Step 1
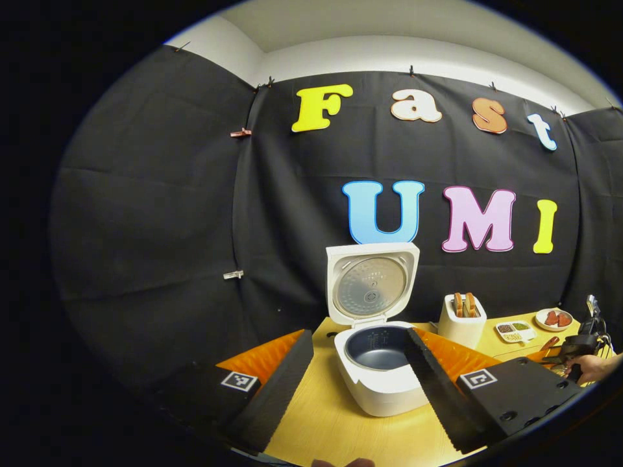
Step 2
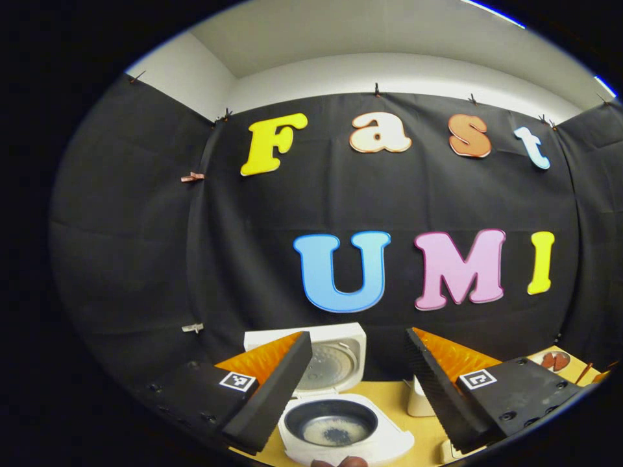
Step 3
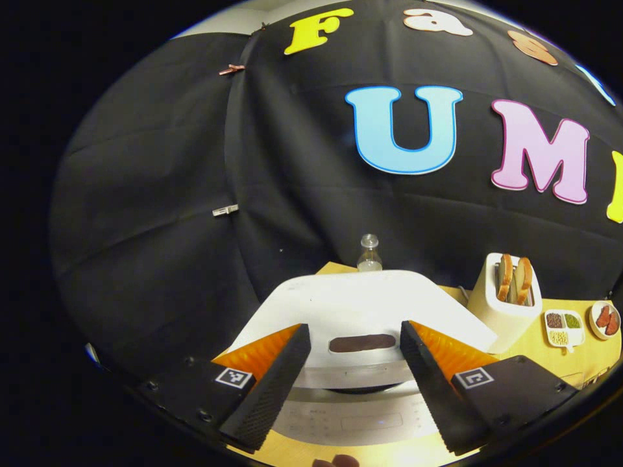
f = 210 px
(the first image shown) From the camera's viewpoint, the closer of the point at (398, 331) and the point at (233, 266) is the point at (398, 331).
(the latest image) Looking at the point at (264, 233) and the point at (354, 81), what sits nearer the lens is the point at (354, 81).
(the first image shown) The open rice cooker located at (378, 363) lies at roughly 0.435 m from the camera.
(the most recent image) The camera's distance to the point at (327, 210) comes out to 0.670 m.
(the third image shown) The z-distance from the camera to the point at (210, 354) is 0.761 m.
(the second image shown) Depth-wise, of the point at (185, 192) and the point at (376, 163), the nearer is the point at (376, 163).
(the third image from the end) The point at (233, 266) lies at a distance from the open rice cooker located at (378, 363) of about 0.732 m.
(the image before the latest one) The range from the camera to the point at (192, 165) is 0.826 m.
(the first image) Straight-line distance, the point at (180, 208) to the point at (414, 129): 0.995 m.
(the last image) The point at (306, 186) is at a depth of 0.671 m.
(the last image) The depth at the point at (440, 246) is 0.521 m.
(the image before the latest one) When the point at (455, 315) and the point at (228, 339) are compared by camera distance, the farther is the point at (228, 339).
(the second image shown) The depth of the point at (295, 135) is 0.777 m.
